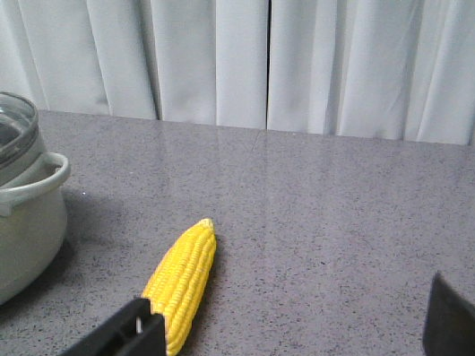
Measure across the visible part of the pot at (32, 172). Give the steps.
True span ~ 16.3 cm
Edge pixels: (34, 106), (34, 278)
Span in the image = 278 - 106 = 172 px
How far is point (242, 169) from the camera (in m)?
0.661
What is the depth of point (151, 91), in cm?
78.2
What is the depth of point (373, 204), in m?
0.593
